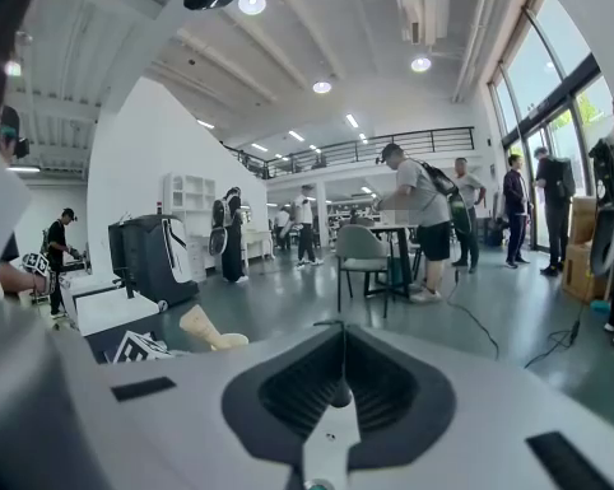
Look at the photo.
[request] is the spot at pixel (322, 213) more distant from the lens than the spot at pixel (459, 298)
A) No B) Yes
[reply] B) Yes
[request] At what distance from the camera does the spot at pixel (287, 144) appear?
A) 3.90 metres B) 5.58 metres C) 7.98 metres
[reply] C) 7.98 metres
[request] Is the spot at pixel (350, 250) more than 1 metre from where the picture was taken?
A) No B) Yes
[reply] B) Yes
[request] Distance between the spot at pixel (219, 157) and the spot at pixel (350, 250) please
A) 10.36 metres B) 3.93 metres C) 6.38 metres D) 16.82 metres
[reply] B) 3.93 metres
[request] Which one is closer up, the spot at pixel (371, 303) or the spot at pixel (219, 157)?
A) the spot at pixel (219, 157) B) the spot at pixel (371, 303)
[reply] B) the spot at pixel (371, 303)
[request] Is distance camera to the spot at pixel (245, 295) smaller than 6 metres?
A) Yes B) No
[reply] A) Yes
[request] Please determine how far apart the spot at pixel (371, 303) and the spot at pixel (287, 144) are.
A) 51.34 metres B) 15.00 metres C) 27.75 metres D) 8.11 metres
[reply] D) 8.11 metres
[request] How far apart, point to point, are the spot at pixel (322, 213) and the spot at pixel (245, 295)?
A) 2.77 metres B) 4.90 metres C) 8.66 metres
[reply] B) 4.90 metres
